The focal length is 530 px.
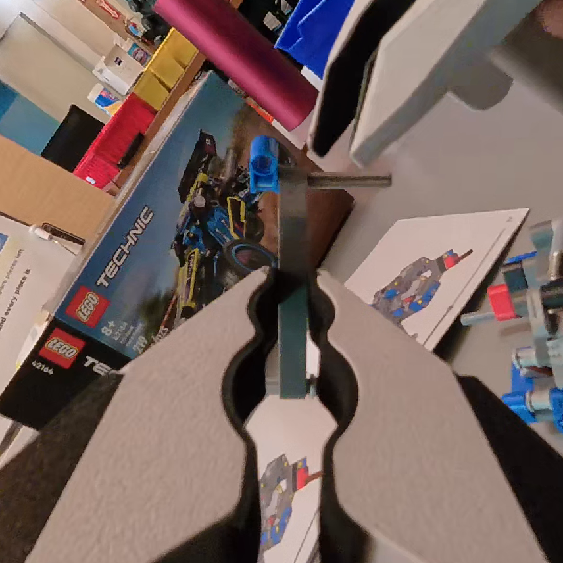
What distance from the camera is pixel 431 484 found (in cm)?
7.3

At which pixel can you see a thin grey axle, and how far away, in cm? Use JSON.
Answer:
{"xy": [348, 181], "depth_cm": 15.4}

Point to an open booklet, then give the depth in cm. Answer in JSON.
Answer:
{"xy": [431, 273], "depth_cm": 29.0}

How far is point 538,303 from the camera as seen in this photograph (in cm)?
15.8

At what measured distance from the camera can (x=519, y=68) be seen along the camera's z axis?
0.137 m

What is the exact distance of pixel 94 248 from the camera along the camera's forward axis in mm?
338

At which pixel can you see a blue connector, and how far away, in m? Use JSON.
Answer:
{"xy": [264, 164], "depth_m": 0.146}

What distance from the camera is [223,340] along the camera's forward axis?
0.104 m

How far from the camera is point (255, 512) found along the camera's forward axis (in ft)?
0.238

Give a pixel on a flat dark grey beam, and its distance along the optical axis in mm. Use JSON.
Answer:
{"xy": [291, 300], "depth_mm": 140}

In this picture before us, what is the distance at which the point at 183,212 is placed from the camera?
0.359 m

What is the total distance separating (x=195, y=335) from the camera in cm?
10.6
